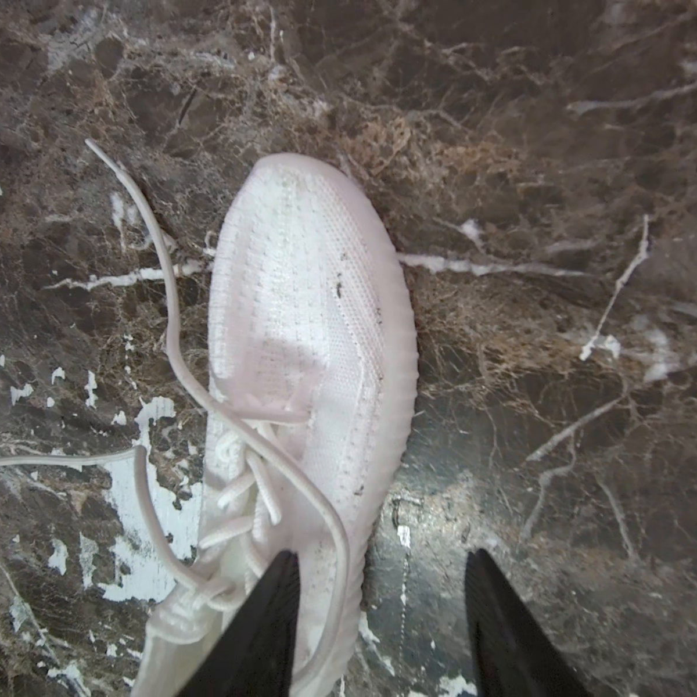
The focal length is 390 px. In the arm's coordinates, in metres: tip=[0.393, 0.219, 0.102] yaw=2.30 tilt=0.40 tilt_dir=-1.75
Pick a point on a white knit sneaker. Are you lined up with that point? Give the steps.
White knit sneaker: pixel (311, 315)
Where the gripper would land: (426, 435)
Gap right in the picture ≈ -0.043 m
Gap up in the picture ≈ 0.053 m
Picture right, in the arm's axes = (cos(yaw), sin(yaw)) = (cos(2.30), sin(2.30)) = (-0.666, 0.746)
Picture up, in the arm's axes = (-sin(yaw), cos(yaw)) = (-0.746, -0.666)
Move = gap right · picture right + gap up · picture up = -0.043 · (-0.666, 0.746) + 0.053 · (-0.746, -0.666) = (-0.011, -0.067) m
Goal = tip + move = (0.393, 0.219) + (-0.011, -0.067) = (0.382, 0.152) m
Length of the move = √((-0.011)² + (-0.067)²) = 0.068 m
Lined up (within 0.02 m)? 0.068 ≥ 0.02, so no
